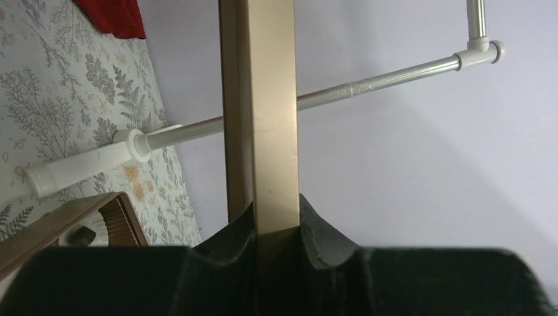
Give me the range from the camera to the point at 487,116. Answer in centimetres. 58.0 cm
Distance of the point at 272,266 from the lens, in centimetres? 9.4 cm
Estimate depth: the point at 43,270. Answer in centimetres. 3.3 cm
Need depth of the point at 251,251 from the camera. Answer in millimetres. 72 mm
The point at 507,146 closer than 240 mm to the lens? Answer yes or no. no
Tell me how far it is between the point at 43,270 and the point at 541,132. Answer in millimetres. 795 mm
